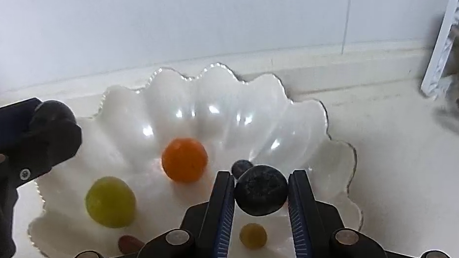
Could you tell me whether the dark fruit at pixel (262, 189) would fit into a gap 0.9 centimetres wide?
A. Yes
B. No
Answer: B
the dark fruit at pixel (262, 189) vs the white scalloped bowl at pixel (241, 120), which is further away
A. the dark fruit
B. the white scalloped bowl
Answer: B
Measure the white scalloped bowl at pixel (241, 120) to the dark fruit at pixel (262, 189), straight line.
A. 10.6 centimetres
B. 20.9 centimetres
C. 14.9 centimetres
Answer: B
